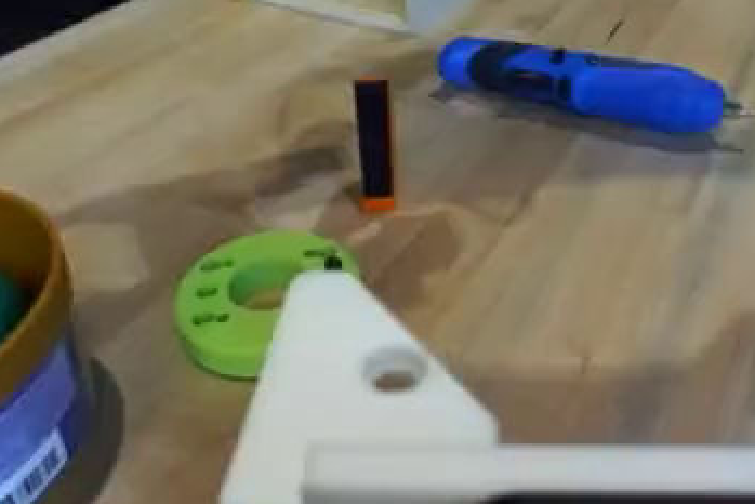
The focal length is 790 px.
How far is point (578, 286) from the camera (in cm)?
41.6
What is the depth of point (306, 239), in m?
0.41
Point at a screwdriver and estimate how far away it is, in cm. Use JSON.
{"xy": [658, 96], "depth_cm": 52.2}
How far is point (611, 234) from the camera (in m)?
0.45
